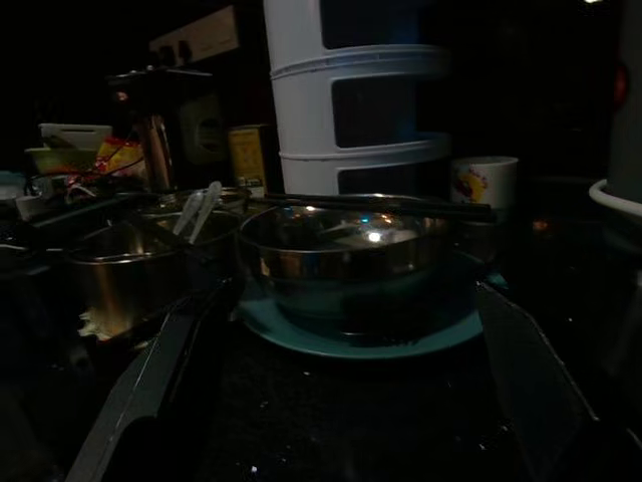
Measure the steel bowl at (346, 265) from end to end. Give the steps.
Actual size ≈ 14.1 cm
Edge pixels: (242, 255), (429, 274)
Size in the image = √((429 - 242)² + (274 - 255)²) = 188 px
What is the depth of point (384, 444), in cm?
19.9
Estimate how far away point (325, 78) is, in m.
0.458
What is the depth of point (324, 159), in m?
0.479
